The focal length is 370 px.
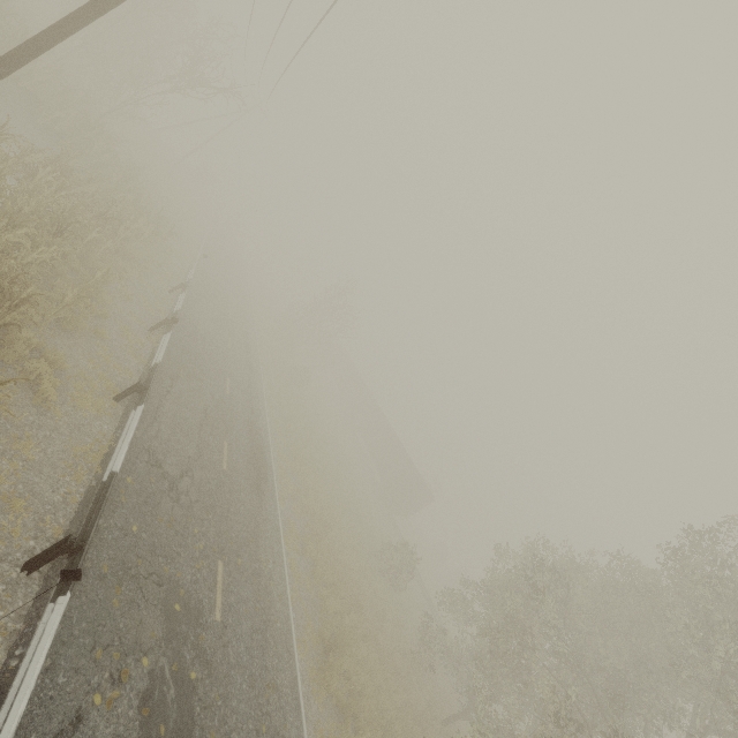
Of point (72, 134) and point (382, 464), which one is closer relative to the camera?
point (72, 134)

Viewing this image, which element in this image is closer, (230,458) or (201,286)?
(230,458)

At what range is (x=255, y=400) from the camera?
66.9ft

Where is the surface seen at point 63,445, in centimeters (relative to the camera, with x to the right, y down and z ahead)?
(-639, 161, 773)

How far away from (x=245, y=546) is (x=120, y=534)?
446 cm

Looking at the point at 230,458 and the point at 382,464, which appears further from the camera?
the point at 382,464

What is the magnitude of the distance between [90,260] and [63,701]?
1251cm

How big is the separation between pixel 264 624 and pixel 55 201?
13383mm

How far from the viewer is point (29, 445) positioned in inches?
273

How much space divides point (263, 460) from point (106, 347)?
8047 millimetres

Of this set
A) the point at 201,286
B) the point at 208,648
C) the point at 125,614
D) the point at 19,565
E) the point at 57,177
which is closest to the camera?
the point at 19,565

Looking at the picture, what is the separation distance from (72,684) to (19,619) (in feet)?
3.95

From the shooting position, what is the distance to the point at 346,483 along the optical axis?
30.0 metres

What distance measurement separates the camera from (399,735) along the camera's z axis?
13336mm

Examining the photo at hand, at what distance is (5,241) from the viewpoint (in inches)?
323

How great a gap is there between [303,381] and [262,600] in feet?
81.1

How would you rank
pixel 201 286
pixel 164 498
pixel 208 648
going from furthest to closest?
1. pixel 201 286
2. pixel 164 498
3. pixel 208 648

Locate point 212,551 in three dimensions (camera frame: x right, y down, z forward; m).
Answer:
(-4.11, 4.81, 9.70)

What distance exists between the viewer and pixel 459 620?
20.5m
